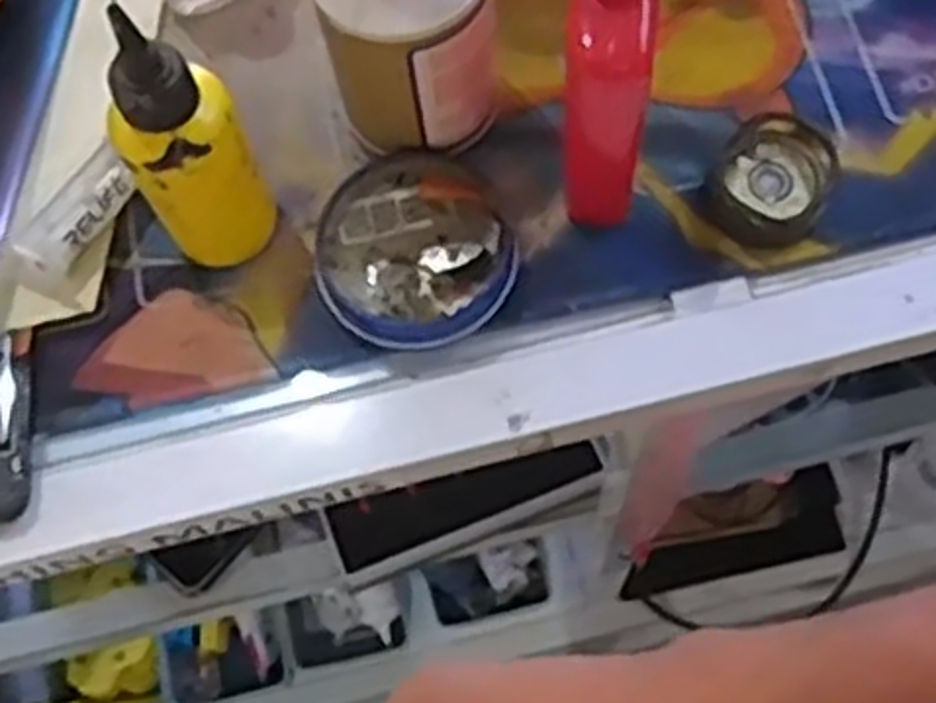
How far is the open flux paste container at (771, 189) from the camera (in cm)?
40.9
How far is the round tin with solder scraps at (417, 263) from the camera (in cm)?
40.4
